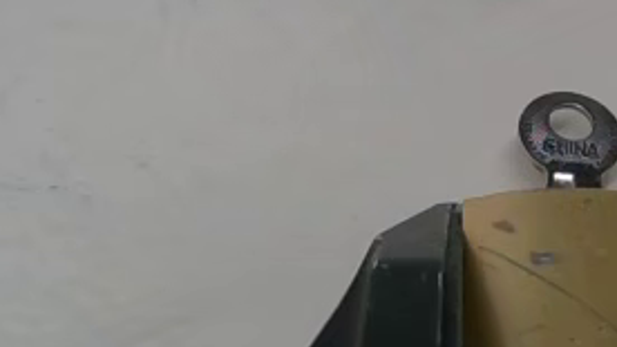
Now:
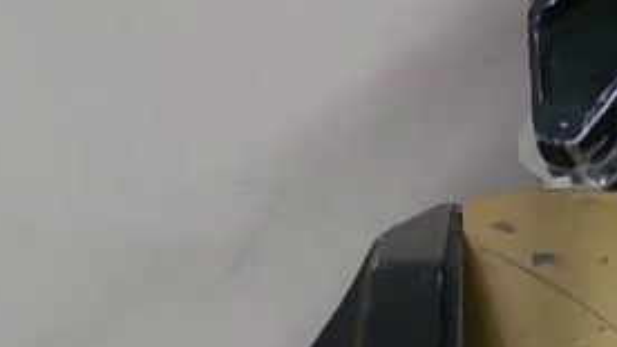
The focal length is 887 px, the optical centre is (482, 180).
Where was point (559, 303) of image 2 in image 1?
moved
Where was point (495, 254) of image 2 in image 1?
moved
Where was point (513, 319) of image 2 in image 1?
moved
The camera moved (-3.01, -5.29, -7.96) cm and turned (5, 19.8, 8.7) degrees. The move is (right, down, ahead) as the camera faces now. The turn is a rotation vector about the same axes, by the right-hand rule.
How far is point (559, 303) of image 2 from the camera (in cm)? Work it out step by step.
Same point in image 1: it moved, so can't triangulate
Depth by eye ≈ 8.5 cm
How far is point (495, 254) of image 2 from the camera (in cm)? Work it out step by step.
Same point in image 1: it moved, so can't triangulate
Depth by eye ≈ 8.9 cm
